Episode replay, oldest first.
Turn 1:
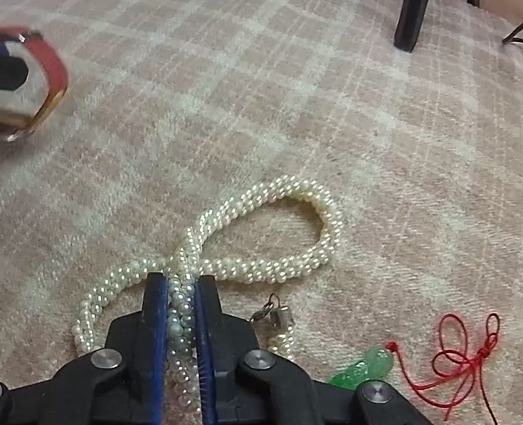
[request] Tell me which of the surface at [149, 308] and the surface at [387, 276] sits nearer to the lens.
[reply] The surface at [149, 308]
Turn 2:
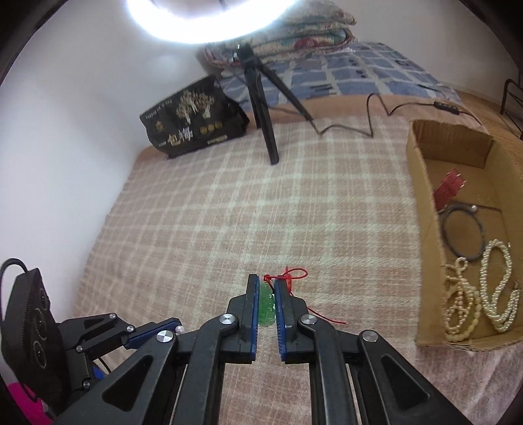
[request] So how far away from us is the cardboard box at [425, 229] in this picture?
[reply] ~5.9 inches
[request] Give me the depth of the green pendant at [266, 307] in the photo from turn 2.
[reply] ~4.4 inches
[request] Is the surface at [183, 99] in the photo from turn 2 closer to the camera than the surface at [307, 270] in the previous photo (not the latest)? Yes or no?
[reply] No
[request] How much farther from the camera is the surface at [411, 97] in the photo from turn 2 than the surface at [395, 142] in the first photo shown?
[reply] 4.2 inches
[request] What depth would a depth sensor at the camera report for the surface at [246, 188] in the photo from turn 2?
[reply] ~11.8 inches
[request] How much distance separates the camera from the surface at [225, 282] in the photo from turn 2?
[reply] ~9.0 inches
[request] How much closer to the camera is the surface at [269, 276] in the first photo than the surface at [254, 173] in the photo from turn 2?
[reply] 6.8 inches
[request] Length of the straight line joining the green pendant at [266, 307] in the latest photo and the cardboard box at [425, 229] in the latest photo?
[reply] ~6.6 inches
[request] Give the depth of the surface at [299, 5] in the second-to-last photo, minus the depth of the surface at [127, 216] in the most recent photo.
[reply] -6.1 inches
